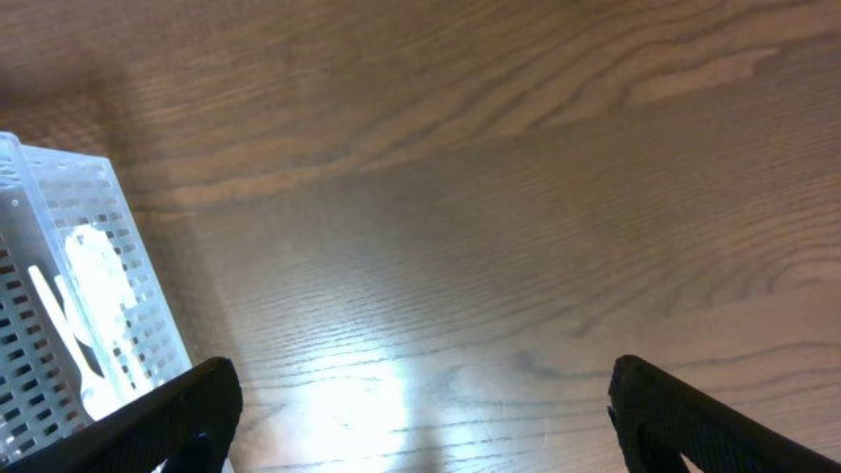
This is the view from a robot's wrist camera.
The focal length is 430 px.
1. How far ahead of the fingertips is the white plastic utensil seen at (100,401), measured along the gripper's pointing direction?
0.201m
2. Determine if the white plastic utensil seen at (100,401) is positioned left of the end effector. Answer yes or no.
yes
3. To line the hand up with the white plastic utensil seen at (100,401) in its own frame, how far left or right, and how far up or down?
left 0.277m and down 0.214m
